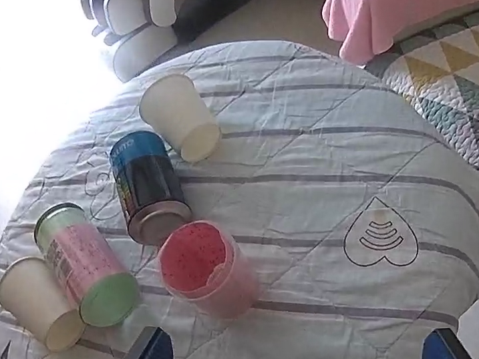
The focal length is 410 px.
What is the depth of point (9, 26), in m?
2.233
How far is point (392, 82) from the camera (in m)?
0.928
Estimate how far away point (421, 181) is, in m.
0.374
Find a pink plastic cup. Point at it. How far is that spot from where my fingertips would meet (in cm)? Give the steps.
Where the fingertips would meet: at (298, 342), depth ≈ 12.9 cm
Pink plastic cup: at (204, 264), depth ≈ 31.9 cm
Ahead = object depth - fingertip depth = 31.9 - 12.9 = 19.0 cm
Right of the fingertips ≈ -7.3 cm
Down from the fingertips ≈ -0.8 cm
Total distance = sqrt(ahead^2 + right^2 + down^2) = sqrt(19.0^2 + (-7.3)^2 + (-0.8)^2) = 20.4 cm
